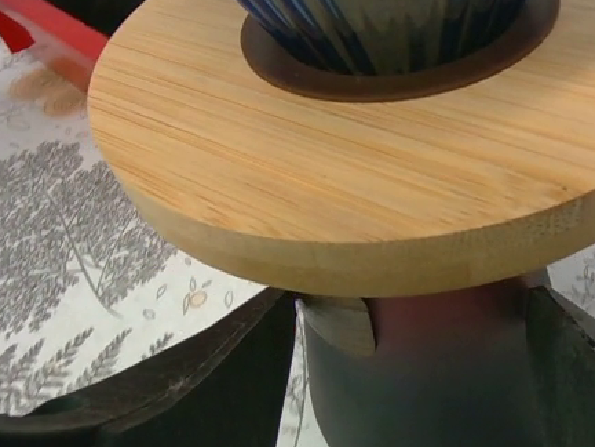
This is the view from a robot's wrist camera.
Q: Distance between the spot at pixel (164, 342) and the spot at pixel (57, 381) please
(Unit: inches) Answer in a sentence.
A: The 3D distance between the spot at pixel (164, 342) and the spot at pixel (57, 381) comes to 1.7 inches.
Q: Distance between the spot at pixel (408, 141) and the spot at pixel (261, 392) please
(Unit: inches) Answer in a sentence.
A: The 3D distance between the spot at pixel (408, 141) and the spot at pixel (261, 392) comes to 2.3 inches.
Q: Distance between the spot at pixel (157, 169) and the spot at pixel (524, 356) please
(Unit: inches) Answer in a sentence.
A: The 3D distance between the spot at pixel (157, 169) and the spot at pixel (524, 356) comes to 4.1 inches.
